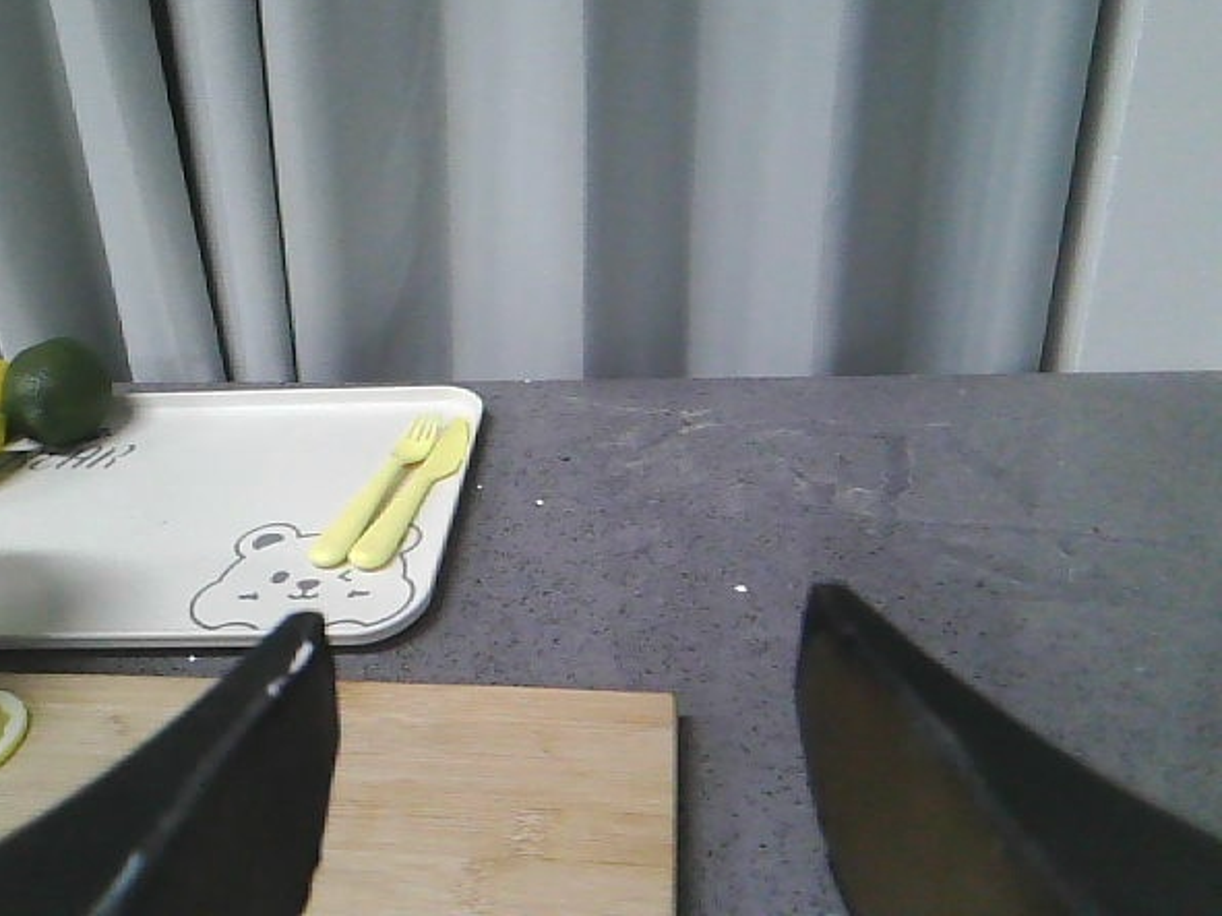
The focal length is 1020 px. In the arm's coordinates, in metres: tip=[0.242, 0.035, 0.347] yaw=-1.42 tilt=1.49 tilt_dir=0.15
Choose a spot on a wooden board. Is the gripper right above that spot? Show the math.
Wooden board: at (484, 801)
Going straight down, the gripper lands: below the picture
Gap right in the picture ≈ -0.051 m
Gap up in the picture ≈ 0.189 m
Picture right, in the arm's axes = (cos(yaw), sin(yaw)) = (cos(-1.42), sin(-1.42)) = (0.150, -0.989)
Picture up, in the arm's axes = (-sin(yaw), cos(yaw)) = (0.989, 0.150)
Move = gap right × picture right + gap up × picture up = -0.051 × (0.150, -0.989) + 0.189 × (0.989, 0.150) = (0.179, 0.079) m
Goal = tip + move = (0.242, 0.035) + (0.179, 0.079) = (0.421, 0.114) m
Length of the move = √(0.179² + 0.079²) = 0.196 m
Lined up (within 0.02 m)? 0.196 ≥ 0.02, so no
